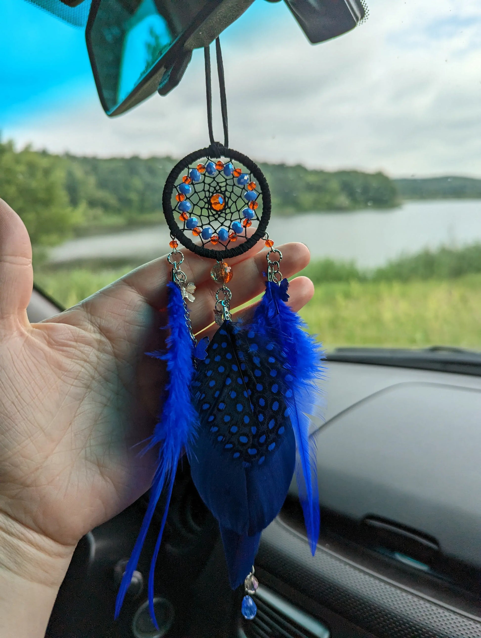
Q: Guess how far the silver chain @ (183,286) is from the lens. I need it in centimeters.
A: 33.8 cm
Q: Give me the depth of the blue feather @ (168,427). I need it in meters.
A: 0.315 m
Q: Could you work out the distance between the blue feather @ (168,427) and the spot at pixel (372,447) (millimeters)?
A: 150 mm
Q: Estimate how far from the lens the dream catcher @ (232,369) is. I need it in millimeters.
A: 323 mm
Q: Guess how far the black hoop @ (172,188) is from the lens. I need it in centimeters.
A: 32.9 cm
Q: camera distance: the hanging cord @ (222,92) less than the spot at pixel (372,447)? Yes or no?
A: Yes
